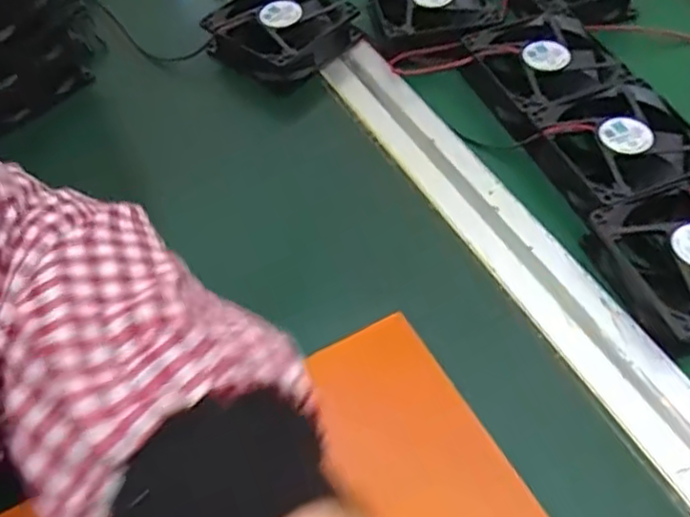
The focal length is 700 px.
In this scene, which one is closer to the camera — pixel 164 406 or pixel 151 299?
pixel 164 406

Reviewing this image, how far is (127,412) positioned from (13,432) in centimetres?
4.2

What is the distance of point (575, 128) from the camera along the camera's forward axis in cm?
40.4

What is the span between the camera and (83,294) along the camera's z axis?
235mm

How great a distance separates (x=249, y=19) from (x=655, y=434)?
35.1 cm

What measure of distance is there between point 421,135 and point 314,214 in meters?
0.27

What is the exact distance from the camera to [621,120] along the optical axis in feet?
1.31

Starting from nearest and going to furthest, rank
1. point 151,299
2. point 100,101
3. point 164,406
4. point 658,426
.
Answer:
1. point 164,406
2. point 151,299
3. point 658,426
4. point 100,101

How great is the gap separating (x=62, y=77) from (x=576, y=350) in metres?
0.37

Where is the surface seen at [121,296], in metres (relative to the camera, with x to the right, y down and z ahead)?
(-0.077, 0.013, 0.242)

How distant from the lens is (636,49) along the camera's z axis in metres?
0.47

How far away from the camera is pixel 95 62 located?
485mm

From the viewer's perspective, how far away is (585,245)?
38.0 centimetres

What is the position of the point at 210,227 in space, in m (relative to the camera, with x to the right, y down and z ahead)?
(-0.130, -0.030, 0.675)

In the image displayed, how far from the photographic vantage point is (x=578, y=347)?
34.0cm

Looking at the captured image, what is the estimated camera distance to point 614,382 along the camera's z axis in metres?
0.33

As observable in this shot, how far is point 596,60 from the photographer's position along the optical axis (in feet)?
1.46

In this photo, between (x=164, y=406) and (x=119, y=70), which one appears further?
(x=119, y=70)

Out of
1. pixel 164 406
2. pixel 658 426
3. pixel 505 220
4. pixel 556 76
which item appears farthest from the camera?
pixel 556 76

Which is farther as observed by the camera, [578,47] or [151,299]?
[578,47]

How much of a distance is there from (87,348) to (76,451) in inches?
1.23

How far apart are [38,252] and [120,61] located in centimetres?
28.7

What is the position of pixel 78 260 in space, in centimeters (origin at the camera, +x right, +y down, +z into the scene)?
(-9.4, 0.1, 24.5)
